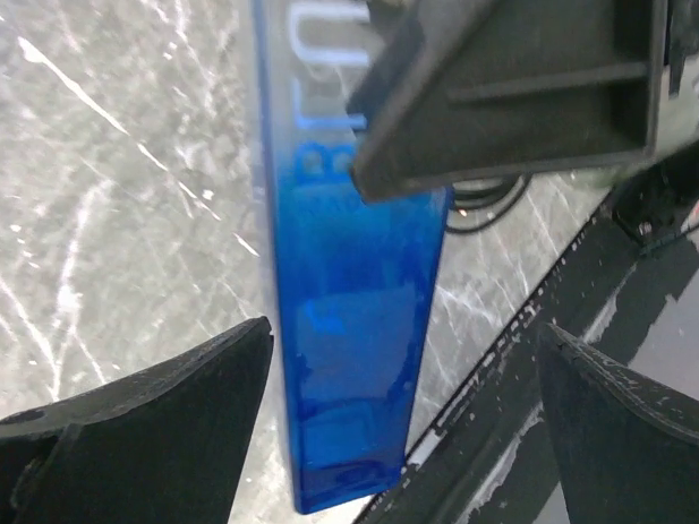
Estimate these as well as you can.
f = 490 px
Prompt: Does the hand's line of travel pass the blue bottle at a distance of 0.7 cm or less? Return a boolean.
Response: false

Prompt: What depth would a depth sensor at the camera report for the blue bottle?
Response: It's 16.7 cm away.

